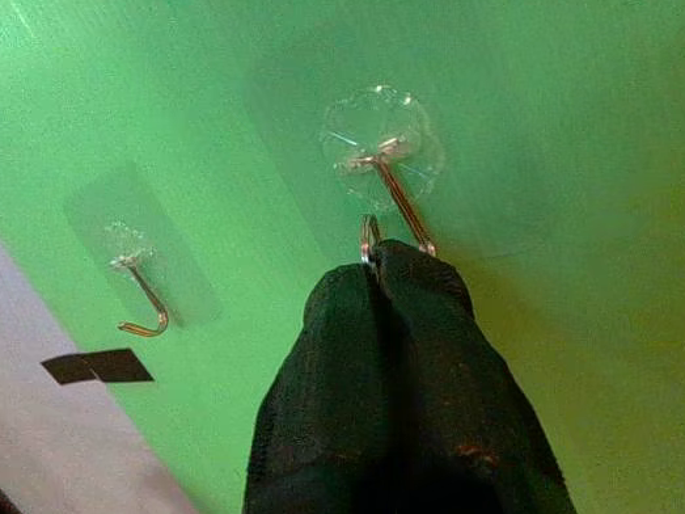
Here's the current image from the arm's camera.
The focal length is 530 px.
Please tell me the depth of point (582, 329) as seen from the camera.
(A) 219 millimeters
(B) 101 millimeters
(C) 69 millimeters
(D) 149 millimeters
B
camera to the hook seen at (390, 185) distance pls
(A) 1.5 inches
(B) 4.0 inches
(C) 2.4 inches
B
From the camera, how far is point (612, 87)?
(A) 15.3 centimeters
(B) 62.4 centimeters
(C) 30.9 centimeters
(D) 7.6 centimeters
D
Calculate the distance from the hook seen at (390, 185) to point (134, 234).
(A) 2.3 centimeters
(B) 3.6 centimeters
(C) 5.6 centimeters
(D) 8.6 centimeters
D
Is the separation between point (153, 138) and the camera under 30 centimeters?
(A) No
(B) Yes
B
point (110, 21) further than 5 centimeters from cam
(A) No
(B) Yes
B
